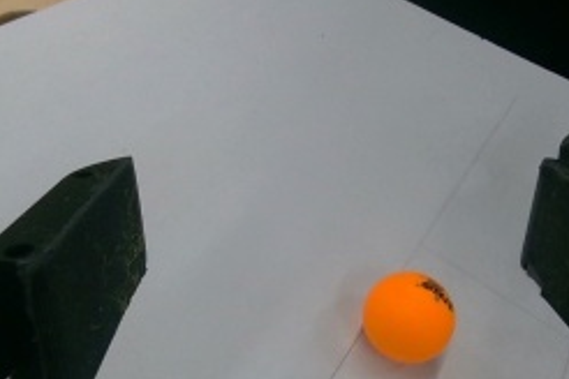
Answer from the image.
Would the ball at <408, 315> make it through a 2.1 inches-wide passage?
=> yep
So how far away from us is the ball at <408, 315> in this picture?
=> 21 centimeters
